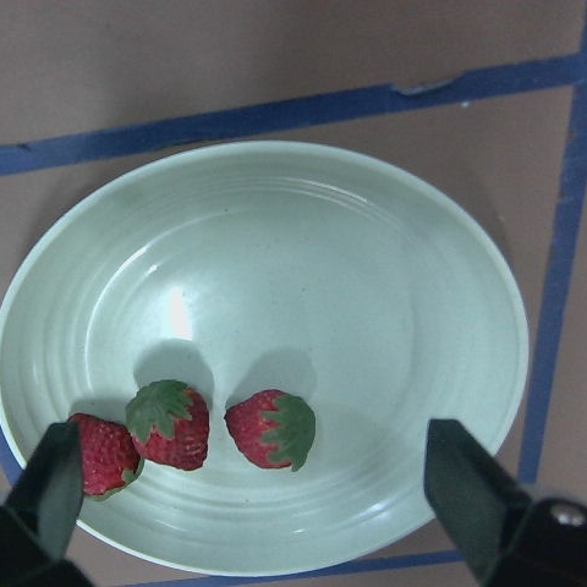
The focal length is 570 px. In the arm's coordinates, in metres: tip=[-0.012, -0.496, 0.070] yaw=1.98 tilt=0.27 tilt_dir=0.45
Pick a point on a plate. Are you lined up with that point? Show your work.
Plate: at (235, 269)
Spot straight below the gripper: (242, 313)
Error right in the picture ≈ -0.003 m
Error up in the picture ≈ 0.019 m
Picture right, in the arm's axes = (cos(yaw), sin(yaw)) = (cos(1.98), sin(1.98)) = (-0.398, 0.917)
Picture up, in the arm's axes = (-sin(yaw), cos(yaw)) = (-0.917, -0.398)
Move = error right × picture right + error up × picture up = -0.003 × (-0.398, 0.917) + 0.019 × (-0.917, -0.398) = (-0.016, -0.010) m
Target = tip + move = (-0.012, -0.496) + (-0.016, -0.010) = (-0.028, -0.506) m
Length of the move = √((-0.016)² + (-0.010)²) = 0.019 m
Lined up (within 0.02 m)? 0.019 < 0.02, so yes
